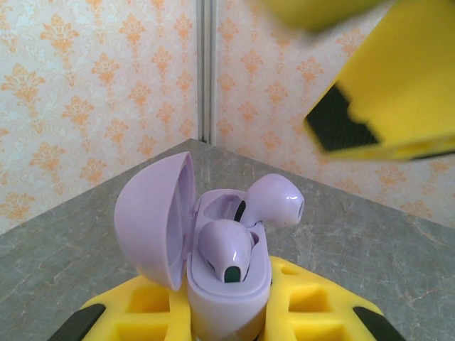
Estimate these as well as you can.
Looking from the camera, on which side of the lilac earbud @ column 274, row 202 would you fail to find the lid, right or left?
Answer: right
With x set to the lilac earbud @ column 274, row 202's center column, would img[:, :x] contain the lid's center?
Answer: yes
